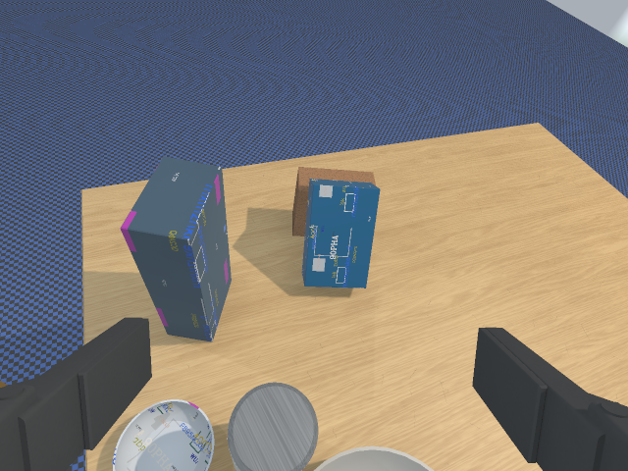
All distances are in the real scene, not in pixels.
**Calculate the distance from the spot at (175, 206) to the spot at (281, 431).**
Roughly 0.186m.

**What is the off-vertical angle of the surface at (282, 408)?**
Roughly 90°.

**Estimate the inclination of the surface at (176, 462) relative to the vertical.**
Roughly 90°.

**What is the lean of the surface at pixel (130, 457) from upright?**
Roughly 44°.

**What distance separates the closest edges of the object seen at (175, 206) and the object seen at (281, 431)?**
Roughly 0.097m.

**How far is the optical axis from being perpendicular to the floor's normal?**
Roughly 51°.

